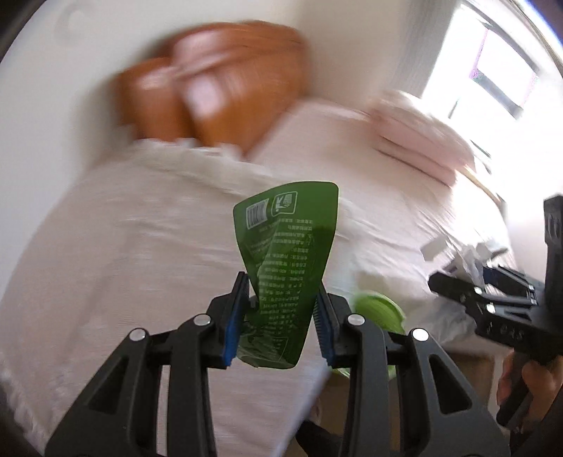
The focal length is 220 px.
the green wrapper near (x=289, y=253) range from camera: 10 cm
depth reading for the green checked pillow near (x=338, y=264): not in view
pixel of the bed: (x=148, y=246)
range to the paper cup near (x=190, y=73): not found
